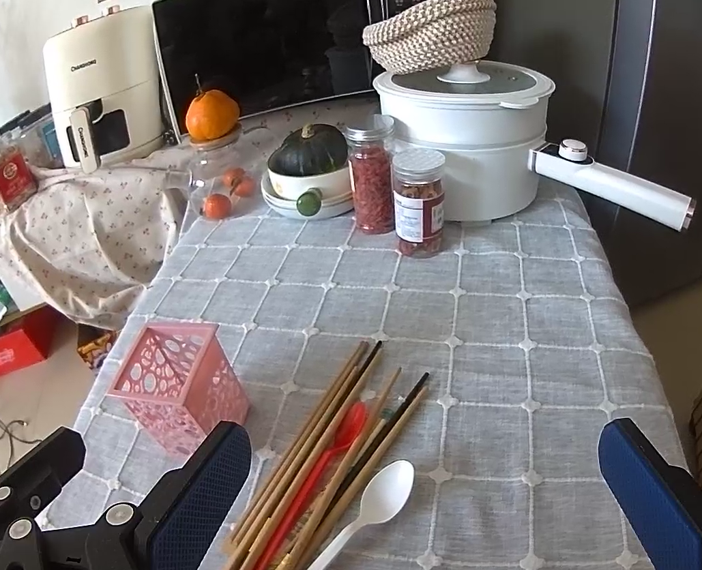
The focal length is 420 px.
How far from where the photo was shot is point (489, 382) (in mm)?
350

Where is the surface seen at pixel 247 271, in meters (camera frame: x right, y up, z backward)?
(-0.132, 0.018, -0.522)

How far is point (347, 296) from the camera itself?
1.520 feet

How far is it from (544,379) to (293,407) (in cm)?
22.6

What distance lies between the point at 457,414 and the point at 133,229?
0.656 meters

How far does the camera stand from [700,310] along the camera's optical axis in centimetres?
70.6

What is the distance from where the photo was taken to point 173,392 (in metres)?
0.352

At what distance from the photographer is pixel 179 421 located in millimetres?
283

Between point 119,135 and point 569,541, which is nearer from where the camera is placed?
point 569,541

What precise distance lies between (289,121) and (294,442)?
1.824 feet

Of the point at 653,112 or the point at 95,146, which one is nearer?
the point at 653,112

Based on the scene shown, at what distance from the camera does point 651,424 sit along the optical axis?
0.903 feet

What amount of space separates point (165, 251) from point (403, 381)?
1.915 feet

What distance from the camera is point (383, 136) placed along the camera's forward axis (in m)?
0.460

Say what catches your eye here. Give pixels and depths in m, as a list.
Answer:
- chopsticks (314, 438): 0.331 m
- white plastic spoon (389, 491): 0.278 m
- bowl (307, 179): 0.533 m

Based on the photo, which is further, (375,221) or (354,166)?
(375,221)

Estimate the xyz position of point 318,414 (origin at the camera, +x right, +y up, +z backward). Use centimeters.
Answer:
(-3.0, -11.0, -34.9)

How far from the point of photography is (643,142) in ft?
1.531
